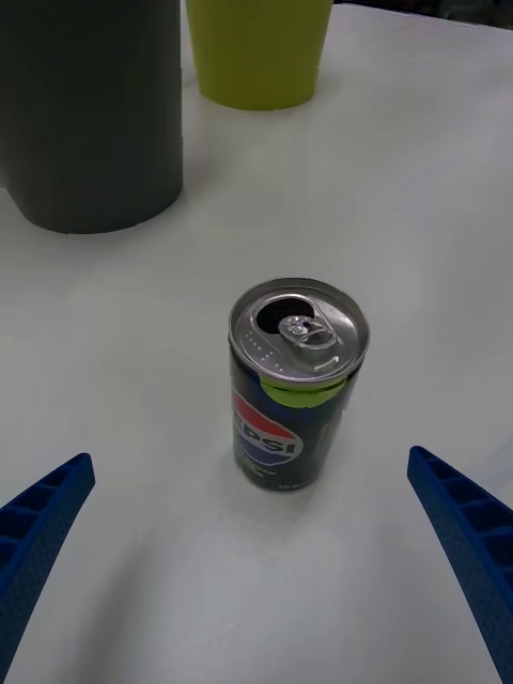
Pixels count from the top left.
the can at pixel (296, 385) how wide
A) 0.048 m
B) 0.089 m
A
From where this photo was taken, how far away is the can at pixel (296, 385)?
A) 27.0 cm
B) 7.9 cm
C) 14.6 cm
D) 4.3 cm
C
